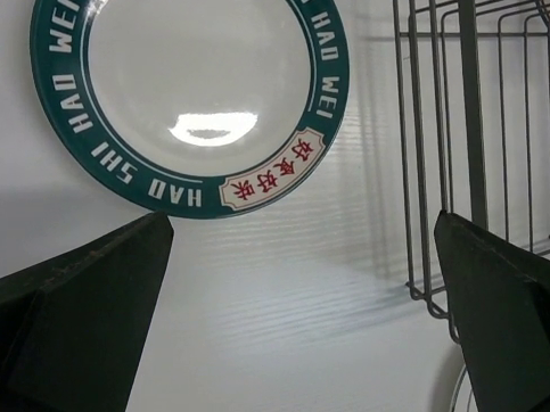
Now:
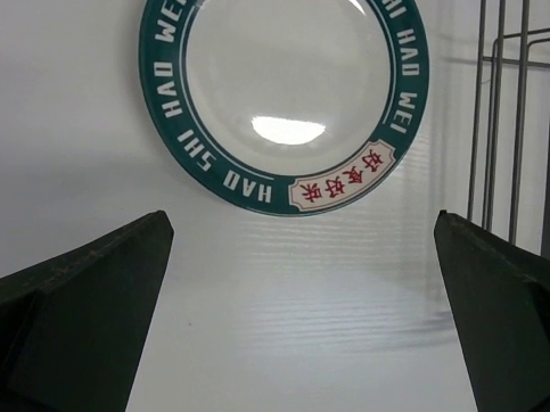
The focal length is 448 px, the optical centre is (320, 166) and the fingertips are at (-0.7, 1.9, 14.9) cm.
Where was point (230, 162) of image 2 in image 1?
[153, 170]
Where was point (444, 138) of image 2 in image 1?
[373, 118]
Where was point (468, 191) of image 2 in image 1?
[402, 170]
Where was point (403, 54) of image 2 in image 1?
[320, 38]
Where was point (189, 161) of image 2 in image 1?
[107, 175]
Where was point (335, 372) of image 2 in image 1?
[294, 364]
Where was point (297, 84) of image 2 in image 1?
[215, 82]
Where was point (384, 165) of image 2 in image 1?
[314, 153]
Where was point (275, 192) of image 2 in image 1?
[205, 195]
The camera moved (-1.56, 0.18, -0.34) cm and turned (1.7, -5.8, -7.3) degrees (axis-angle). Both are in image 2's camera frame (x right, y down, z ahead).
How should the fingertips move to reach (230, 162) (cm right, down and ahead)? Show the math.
Match in image 1: (153, 170)
Lens distortion: small
Corrected for the turn = (153, 170) rotated by (-1.7, 5.8, 7.3) degrees = (203, 165)
Disparity in x = 203 - 230 = -27 px
Pixels from centre = 203 - 320 = -117 px
Depth = (focal length · move right - pixels from centre · move ahead) / disparity = (448 · (-1.56) - (-117) · (-0.34)) / (-27) = (-698.88 - 39.78) / (-27) = -738.66 / (-27) = 27.4 cm
Right of the camera = (x - centre x) · depth / focal length = (230 - 320) · 27.4 / 448 = -5.5 cm
Down from the camera = (y - centre y) · depth / focal length = (162 - 166) · 27.4 / 448 = -0.2 cm
From the fingertips = (right, down, depth) - fingertips = (-5.5, -0.2, 27.4) - (-0.7, 1.9, 14.9) = (-4.8, -2.1, 12.5) cm
If I closed now, would that point be between the fingertips? no
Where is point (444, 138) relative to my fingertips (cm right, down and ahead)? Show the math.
Match in image 1: (373, 118)
Lens distortion: small
Corrected for the turn = (373, 118) rotated by (-1.7, 5.8, 7.3) degrees = (424, 141)
Disparity in x = 424 - 444 = -20 px
Pixels from centre = 424 - 320 = 104 px
Depth = (focal length · move right - pixels from centre · move ahead) / disparity = (448 · (-1.56) - 104 · (-0.34)) / (-20) = (-698.88 - (-35.36)) / (-20) = -663.52 / (-20) = 33.2 cm
Right of the camera = (x - centre x) · depth / focal length = (444 - 320) · 33.2 / 448 = 9.2 cm
Down from the camera = (y - centre y) · depth / focal length = (138 - 166) · 33.2 / 448 = -2.1 cm
From the fingertips = (right, down, depth) - fingertips = (9.2, -2.1, 33.2) - (-0.7, 1.9, 14.9) = (9.9, -4.0, 18.3) cm
If I closed now, would that point be between the fingertips? no
